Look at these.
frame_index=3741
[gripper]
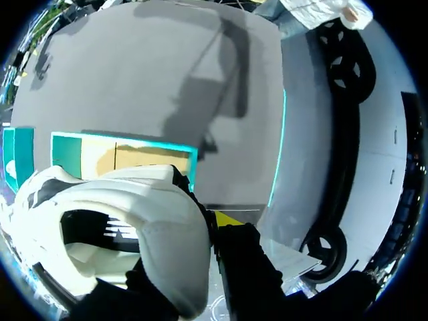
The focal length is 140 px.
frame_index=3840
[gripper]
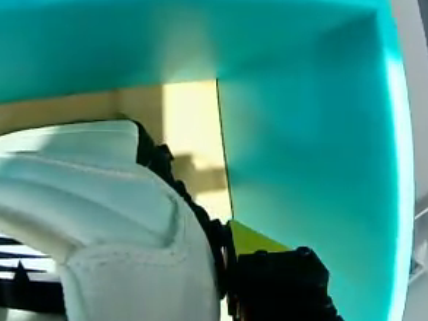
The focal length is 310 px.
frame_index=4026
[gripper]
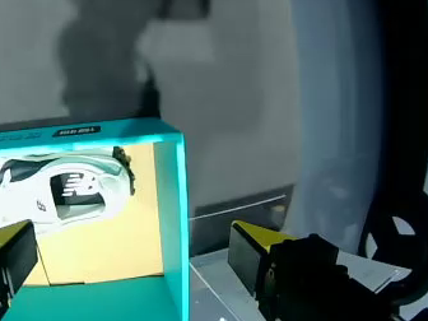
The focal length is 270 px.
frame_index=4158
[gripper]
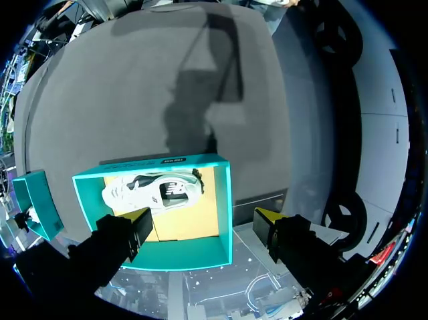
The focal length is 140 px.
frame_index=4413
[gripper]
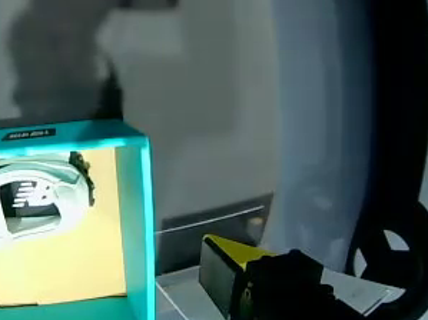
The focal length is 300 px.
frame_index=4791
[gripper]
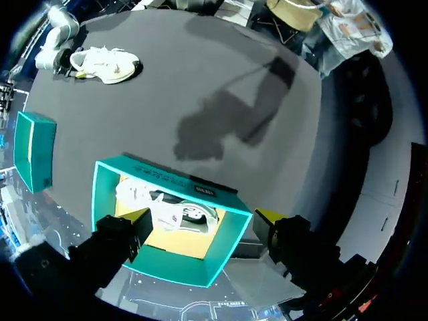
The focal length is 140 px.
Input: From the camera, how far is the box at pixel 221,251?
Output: 34.6 centimetres
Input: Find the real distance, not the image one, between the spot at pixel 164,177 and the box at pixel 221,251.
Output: 26.2 centimetres
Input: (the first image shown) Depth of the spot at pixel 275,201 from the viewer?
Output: 56.6 centimetres
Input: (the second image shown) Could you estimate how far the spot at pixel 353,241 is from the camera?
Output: 10.0 centimetres
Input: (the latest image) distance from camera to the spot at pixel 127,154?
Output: 37.7 centimetres
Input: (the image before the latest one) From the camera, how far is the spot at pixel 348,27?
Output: 146.5 centimetres
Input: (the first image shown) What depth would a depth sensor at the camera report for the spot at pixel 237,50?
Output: 35.7 centimetres
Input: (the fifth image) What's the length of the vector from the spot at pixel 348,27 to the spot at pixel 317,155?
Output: 71.4 centimetres
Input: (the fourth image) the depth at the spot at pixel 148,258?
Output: 32.7 centimetres
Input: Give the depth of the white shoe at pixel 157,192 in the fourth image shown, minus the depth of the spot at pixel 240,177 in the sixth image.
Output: -13.9 centimetres
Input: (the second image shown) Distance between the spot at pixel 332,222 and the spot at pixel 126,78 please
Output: 11.2 centimetres
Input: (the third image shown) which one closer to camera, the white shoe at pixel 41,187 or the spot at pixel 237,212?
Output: the white shoe at pixel 41,187
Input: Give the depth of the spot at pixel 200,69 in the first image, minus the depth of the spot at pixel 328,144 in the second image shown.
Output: 24.4 centimetres
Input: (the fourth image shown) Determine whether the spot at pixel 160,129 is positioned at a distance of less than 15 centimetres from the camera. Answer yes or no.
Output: no
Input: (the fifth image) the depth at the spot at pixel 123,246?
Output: 41.0 centimetres
